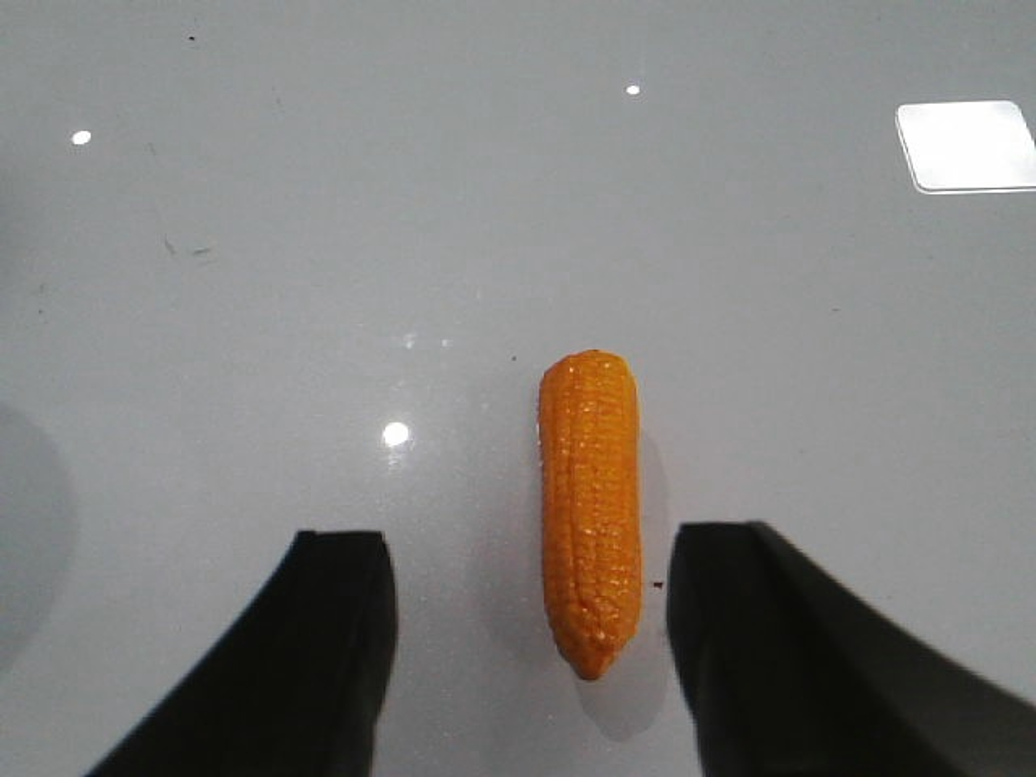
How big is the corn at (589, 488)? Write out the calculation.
Physical size ≈ 13.2 cm
Edges: (586, 352), (594, 679)
Size in the image = √((594 - 586)² + (679 - 352)²) = 327 px
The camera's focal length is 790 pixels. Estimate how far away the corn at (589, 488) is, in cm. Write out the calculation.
Distance from the camera = focal length · physical size / size in the image = 790 · 13.2 / 327 = 31.9 cm
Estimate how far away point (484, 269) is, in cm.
43.7
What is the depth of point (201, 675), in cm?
8.3
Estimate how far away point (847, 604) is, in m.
0.089
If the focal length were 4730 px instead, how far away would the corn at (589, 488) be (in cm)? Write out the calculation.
Distance from the camera = focal length · physical size / size in the image = 4730 · 13.2 / 327 = 190.9 cm
